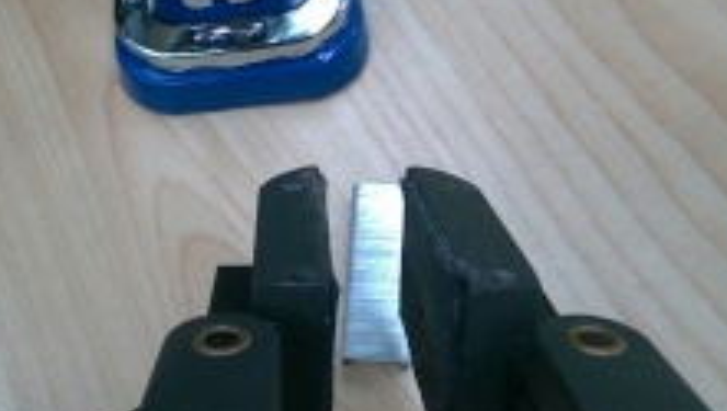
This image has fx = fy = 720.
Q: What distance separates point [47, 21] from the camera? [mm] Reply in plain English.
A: Relative to the camera, point [47, 21] sits at a depth of 173 mm.
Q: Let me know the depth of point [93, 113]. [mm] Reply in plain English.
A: The depth of point [93, 113] is 163 mm.
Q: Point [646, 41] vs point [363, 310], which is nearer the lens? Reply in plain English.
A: Of point [646, 41] and point [363, 310], the shallower in depth is point [363, 310].
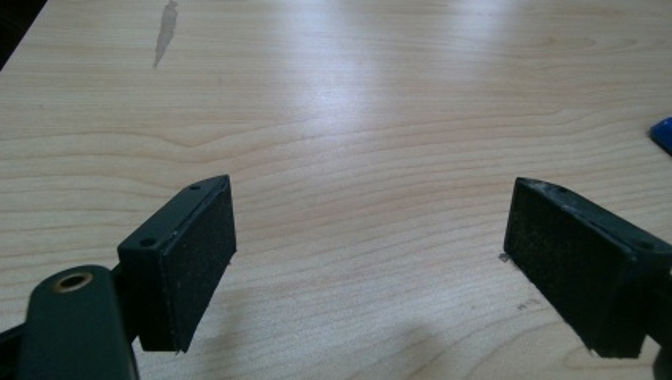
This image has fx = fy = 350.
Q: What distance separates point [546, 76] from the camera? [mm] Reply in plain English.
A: Relative to the camera, point [546, 76] sits at a depth of 247 mm.
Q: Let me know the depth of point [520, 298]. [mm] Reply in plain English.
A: The depth of point [520, 298] is 129 mm.
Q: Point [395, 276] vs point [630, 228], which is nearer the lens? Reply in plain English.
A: Of point [395, 276] and point [630, 228], the shallower in depth is point [630, 228].
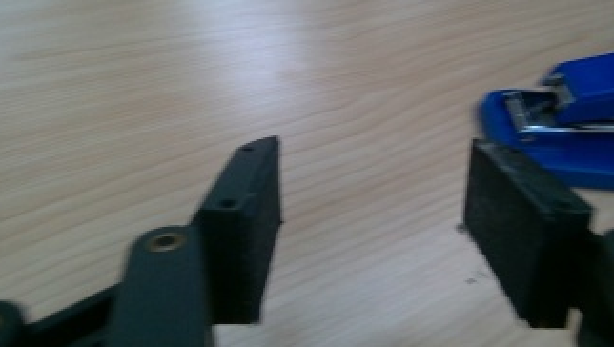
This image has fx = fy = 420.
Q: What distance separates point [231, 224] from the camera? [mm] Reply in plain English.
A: Relative to the camera, point [231, 224] sits at a depth of 74 mm.
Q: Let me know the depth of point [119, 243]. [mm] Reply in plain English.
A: The depth of point [119, 243] is 151 mm.
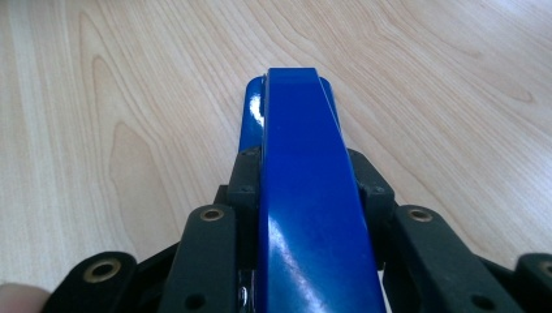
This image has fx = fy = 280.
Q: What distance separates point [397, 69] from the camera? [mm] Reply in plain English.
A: Relative to the camera, point [397, 69] sits at a depth of 180 mm.
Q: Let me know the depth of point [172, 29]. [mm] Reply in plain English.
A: The depth of point [172, 29] is 196 mm.
